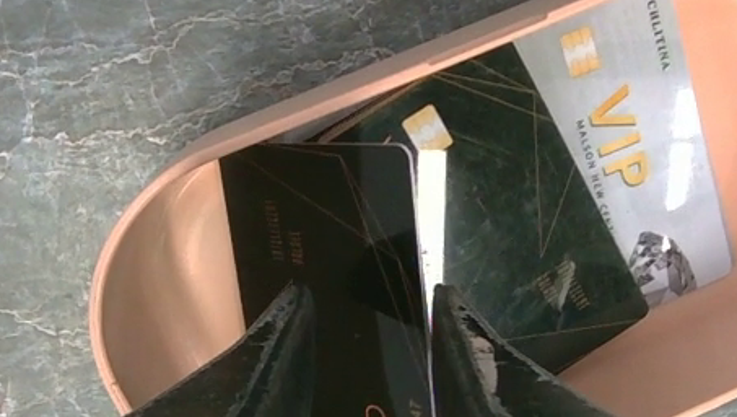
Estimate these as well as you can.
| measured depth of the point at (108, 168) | 171 mm |
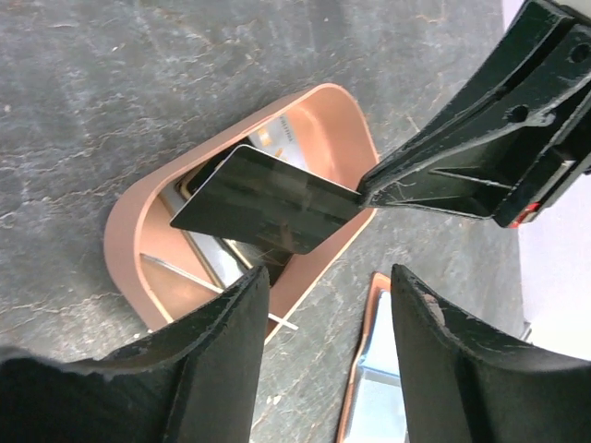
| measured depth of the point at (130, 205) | 181 mm |
